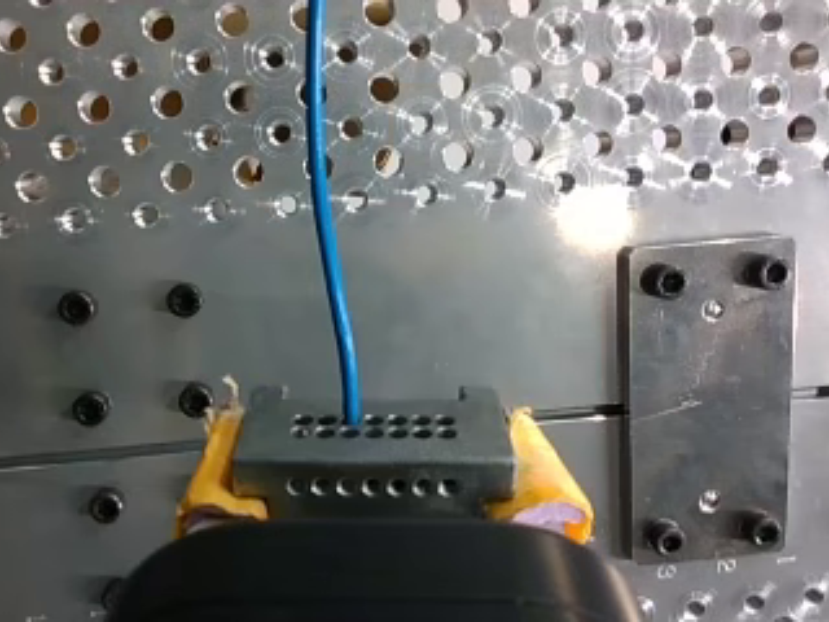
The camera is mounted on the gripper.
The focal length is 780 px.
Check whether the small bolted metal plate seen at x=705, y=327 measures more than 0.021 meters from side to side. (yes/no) Yes
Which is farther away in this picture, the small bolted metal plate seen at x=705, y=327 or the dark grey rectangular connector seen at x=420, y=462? small bolted metal plate
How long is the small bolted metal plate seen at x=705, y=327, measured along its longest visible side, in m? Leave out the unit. 0.10
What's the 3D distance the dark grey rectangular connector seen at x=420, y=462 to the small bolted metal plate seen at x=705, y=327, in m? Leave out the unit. 0.15
